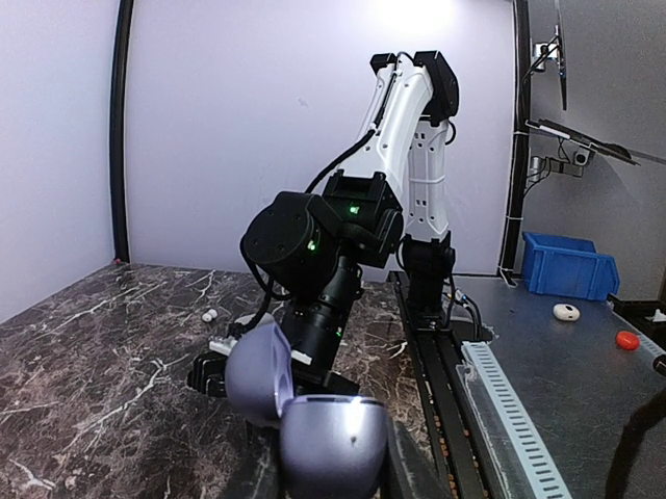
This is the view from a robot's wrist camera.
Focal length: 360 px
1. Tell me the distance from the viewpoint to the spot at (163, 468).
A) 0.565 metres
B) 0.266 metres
B)
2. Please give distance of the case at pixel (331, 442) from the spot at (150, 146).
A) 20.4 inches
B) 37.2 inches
B)
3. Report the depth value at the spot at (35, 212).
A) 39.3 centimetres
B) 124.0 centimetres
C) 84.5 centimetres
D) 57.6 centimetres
D)
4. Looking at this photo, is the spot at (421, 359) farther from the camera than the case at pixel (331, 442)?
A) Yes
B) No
A)
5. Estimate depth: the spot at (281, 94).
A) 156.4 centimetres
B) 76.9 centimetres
B)
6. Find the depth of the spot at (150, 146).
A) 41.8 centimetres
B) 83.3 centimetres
B)
